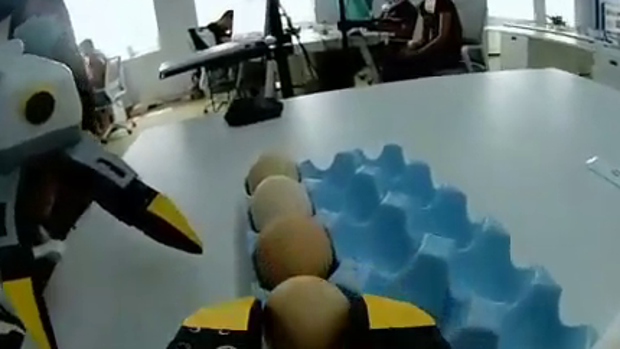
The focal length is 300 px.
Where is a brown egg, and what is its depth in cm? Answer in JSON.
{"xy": [271, 163], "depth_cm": 23.3}
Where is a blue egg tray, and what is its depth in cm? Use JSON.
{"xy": [407, 240], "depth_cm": 16.5}
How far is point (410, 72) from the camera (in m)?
2.011
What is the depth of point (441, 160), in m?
0.305
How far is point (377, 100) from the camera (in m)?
0.529
